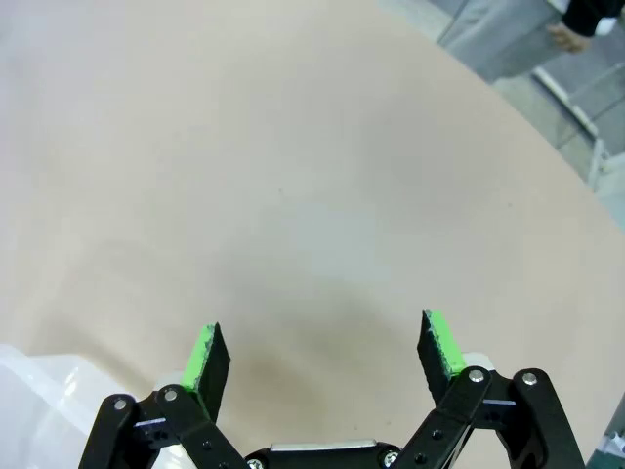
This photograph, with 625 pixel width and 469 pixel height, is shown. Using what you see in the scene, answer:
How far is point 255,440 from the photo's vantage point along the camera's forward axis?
0.229m

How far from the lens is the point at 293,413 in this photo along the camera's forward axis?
23.5 cm

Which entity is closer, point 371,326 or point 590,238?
point 371,326

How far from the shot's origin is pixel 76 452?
8.14 inches

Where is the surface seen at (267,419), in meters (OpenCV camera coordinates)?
(-0.033, 0.127, 0.232)

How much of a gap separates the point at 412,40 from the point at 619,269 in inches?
13.10

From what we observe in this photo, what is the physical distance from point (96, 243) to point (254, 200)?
0.404 ft

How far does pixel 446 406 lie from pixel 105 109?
0.969 ft

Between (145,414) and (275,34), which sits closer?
(145,414)

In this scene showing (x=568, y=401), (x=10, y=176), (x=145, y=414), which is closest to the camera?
(x=145, y=414)

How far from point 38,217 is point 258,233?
0.595 feet

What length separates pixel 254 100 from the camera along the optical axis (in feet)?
0.836

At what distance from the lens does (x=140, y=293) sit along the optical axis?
0.229 m

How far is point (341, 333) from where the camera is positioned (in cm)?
24.5

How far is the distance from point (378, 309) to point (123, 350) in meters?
0.188

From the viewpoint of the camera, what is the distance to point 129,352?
224 mm

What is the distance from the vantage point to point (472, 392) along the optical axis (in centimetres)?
9.4

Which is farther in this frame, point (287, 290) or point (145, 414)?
point (287, 290)

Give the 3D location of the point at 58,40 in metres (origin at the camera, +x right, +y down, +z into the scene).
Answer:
(-0.244, -0.192, 0.237)

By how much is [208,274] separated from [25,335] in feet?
0.553

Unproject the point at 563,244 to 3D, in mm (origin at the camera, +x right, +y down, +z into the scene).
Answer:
(240, 3, 281)

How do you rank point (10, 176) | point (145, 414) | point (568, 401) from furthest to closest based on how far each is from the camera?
point (568, 401)
point (10, 176)
point (145, 414)

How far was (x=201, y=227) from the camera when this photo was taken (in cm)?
24.0
